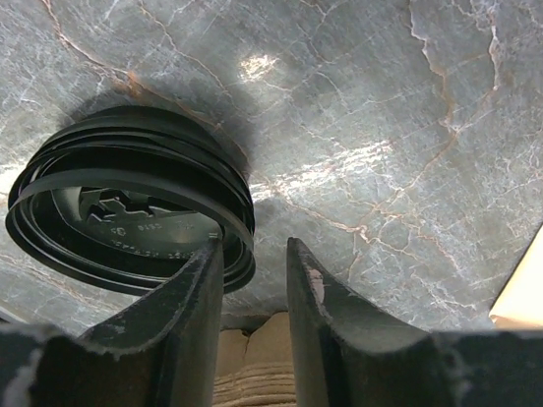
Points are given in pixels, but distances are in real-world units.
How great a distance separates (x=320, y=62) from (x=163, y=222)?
0.086m

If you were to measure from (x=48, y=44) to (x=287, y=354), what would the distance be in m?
0.183

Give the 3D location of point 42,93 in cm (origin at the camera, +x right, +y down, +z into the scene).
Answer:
(-8.5, -4.1, 15.4)

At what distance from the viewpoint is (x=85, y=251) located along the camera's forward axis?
18.3 cm

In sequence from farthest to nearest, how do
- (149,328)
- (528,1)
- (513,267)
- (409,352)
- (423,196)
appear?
(513,267), (423,196), (528,1), (149,328), (409,352)

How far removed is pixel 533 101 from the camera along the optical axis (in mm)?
159

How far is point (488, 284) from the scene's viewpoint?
0.804 feet

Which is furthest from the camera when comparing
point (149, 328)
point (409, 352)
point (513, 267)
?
point (513, 267)

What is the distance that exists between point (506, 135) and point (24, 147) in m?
0.196

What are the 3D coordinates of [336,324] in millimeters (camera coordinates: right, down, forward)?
(12, 22, 78)

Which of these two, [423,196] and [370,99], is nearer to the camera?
[370,99]

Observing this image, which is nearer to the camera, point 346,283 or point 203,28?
point 203,28

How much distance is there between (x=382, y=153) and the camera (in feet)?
0.579

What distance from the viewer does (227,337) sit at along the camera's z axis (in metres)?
0.273

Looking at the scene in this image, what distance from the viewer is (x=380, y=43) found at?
14.2 centimetres

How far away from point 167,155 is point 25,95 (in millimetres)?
66

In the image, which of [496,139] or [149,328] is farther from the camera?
[496,139]

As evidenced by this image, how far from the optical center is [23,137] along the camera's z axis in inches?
6.64

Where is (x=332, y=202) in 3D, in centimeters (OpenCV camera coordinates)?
(2.8, -0.1, 19.6)

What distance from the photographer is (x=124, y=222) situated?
169mm

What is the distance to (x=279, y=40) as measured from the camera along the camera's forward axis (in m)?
0.141

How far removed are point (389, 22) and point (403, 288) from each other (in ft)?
0.519

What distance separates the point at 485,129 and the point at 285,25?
0.089 meters
